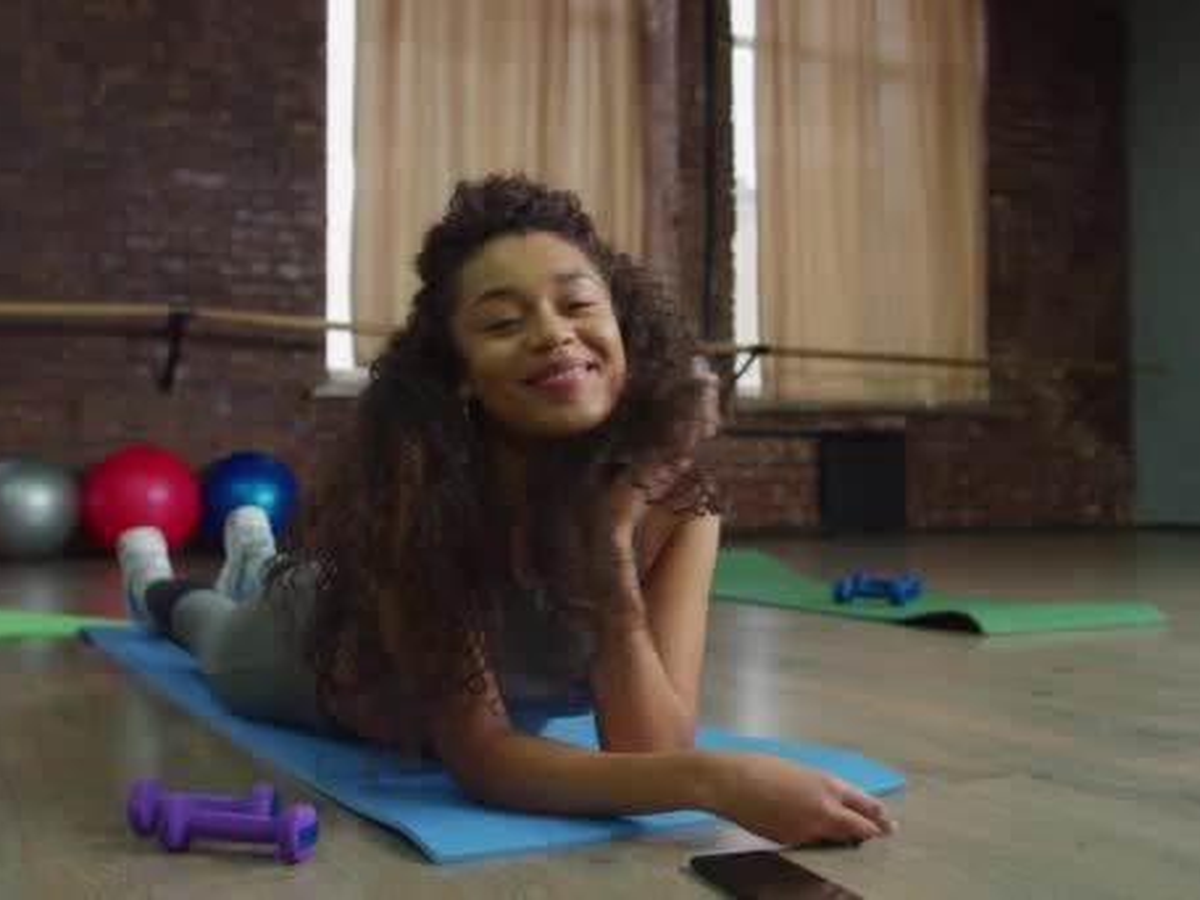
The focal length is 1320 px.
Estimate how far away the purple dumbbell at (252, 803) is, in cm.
118.6
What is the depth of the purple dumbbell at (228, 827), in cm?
113.8
